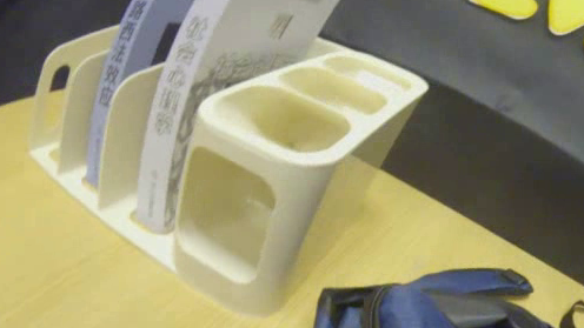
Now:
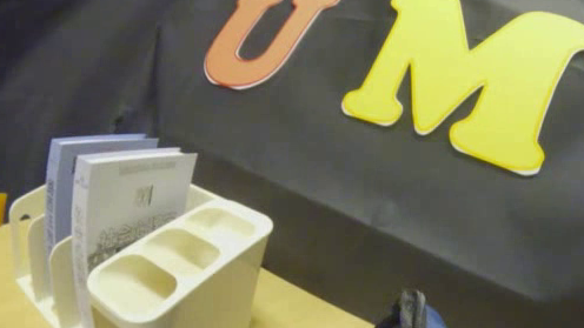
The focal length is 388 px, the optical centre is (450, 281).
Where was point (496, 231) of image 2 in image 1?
out of view
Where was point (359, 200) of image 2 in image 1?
[482, 85]
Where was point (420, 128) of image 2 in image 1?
[556, 29]
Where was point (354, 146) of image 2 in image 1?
[479, 33]
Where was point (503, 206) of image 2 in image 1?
out of view
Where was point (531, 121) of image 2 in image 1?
out of view
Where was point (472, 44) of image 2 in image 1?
out of view
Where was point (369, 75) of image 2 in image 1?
out of view
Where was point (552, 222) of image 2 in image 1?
out of view
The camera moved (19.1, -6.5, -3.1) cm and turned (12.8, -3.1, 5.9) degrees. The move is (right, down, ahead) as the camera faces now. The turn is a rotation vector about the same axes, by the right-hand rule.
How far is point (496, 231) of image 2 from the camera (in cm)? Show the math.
Same point in image 1: out of view, so can't triangulate
Depth ~ 54.9 cm
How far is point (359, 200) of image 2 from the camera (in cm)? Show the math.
Same point in image 1: (482, 85)
Lens distortion: too large to triangulate
Depth ~ 59.1 cm
